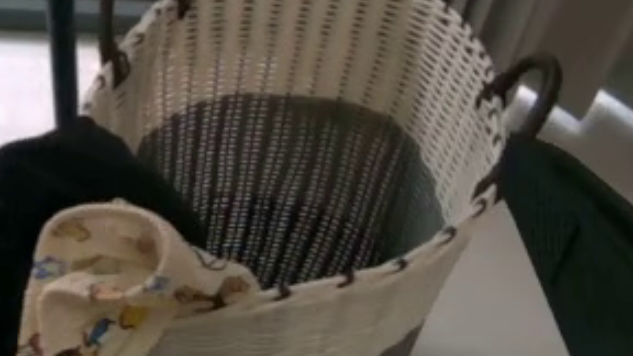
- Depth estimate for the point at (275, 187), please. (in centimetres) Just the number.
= 100.8
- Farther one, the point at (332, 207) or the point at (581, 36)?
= point at (581, 36)
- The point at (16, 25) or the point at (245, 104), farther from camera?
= point at (16, 25)
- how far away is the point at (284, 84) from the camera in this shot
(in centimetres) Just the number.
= 93.8
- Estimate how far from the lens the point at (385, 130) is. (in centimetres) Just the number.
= 93.0
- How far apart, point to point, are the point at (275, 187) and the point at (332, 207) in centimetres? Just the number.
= 8.5
